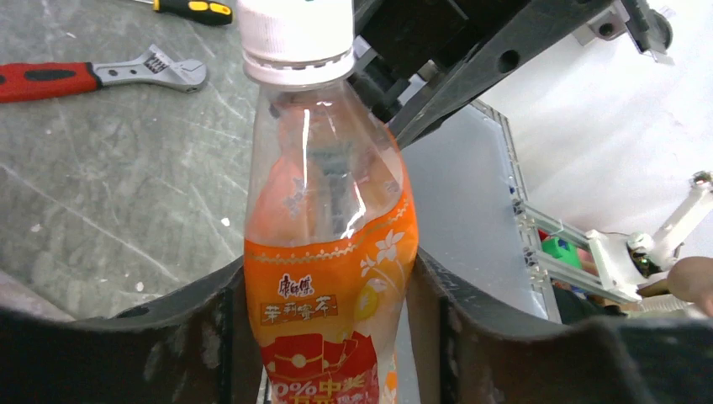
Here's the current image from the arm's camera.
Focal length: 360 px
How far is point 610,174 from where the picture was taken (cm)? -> 149.2 cm
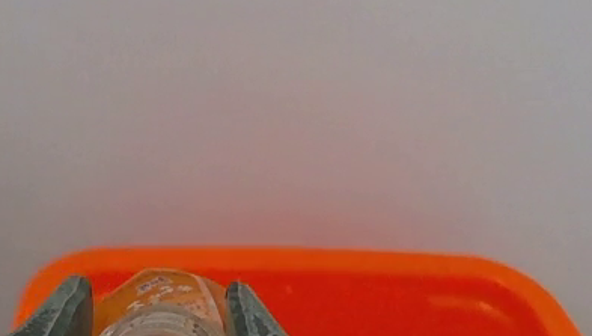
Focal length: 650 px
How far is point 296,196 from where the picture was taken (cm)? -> 42.4 cm
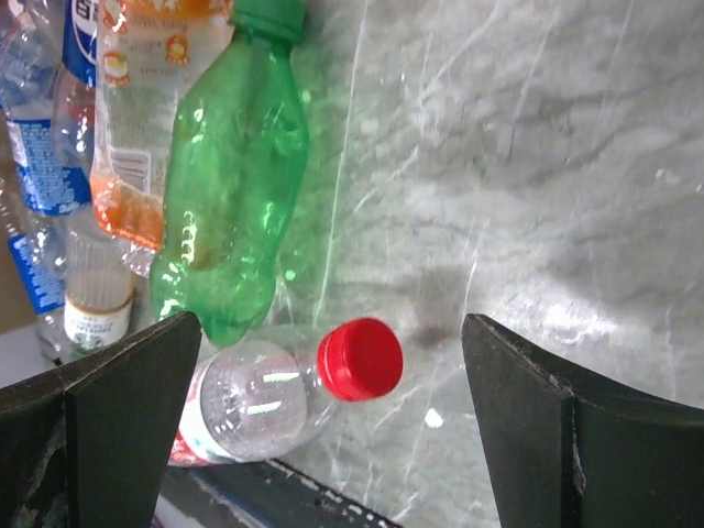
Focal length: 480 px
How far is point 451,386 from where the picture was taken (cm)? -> 20.8 cm
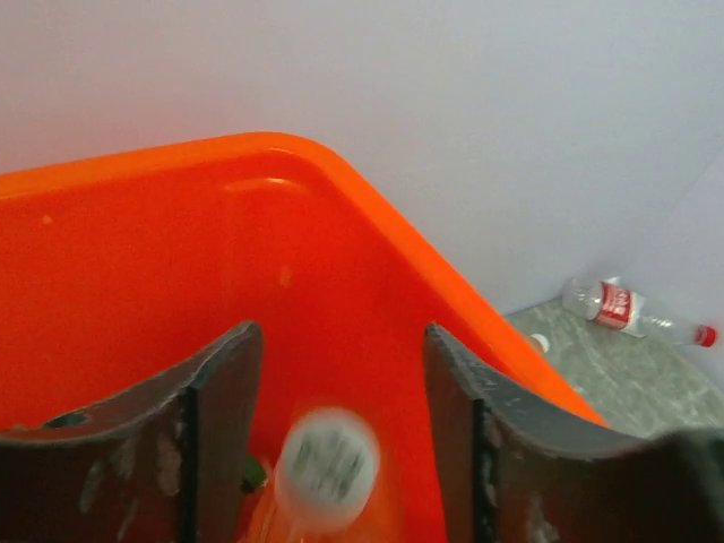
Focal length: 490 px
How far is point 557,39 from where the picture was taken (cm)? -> 38.9 cm
